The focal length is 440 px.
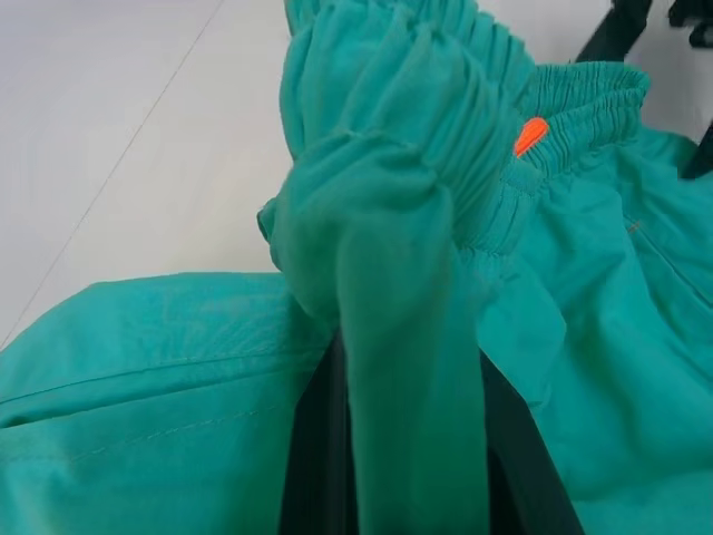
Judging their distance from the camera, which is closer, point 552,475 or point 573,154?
point 552,475

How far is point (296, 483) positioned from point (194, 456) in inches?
1.60

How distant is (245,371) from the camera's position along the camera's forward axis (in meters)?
0.099

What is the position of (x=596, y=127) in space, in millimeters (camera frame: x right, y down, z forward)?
(97, -58, 173)

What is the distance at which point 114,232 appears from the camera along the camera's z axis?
266 mm

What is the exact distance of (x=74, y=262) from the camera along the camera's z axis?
258 millimetres

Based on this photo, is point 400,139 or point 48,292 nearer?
point 400,139

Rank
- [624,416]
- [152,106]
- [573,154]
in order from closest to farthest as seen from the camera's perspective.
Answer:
[624,416] < [573,154] < [152,106]

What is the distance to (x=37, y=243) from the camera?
0.271 metres

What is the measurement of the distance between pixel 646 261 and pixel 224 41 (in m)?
0.356

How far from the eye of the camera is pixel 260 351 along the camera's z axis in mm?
101

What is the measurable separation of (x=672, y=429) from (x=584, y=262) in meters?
0.059

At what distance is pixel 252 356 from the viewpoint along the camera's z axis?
10.1 cm

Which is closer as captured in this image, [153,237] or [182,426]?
[182,426]

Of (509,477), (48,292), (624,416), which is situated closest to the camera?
(509,477)

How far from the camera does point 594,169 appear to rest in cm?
17.5

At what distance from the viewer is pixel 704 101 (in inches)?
8.90

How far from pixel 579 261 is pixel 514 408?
0.349 feet

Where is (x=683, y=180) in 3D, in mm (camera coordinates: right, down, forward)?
(137, -39, 180)

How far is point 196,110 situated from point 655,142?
0.288 m

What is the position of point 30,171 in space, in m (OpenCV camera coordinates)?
(-0.233, -0.073, 0.311)

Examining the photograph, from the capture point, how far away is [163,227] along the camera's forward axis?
0.261 meters

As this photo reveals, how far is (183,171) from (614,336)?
0.260 m
